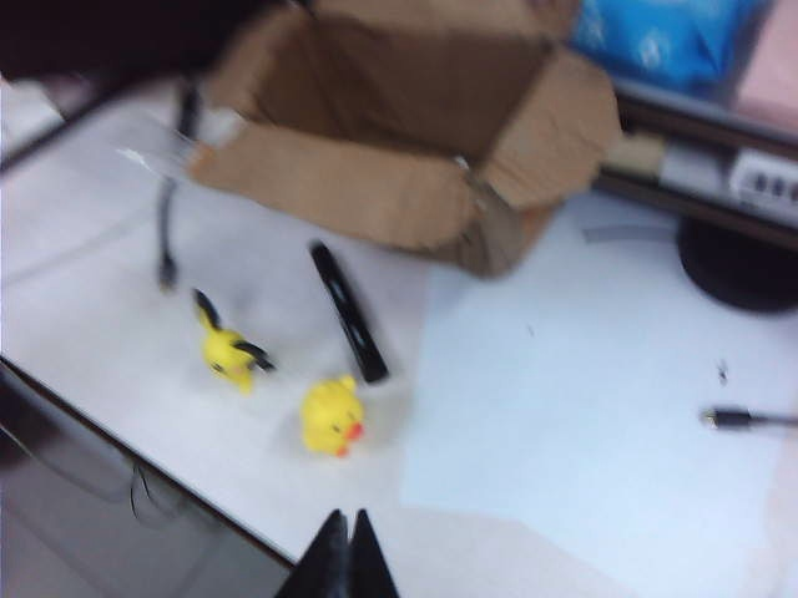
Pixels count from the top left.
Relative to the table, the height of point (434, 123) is 7.7 centimeters.
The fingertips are 25.6 centimeters off the table.
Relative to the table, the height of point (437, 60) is 13.7 centimeters.
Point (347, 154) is 12.8 centimeters above the table.
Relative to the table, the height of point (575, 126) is 14.6 centimeters.
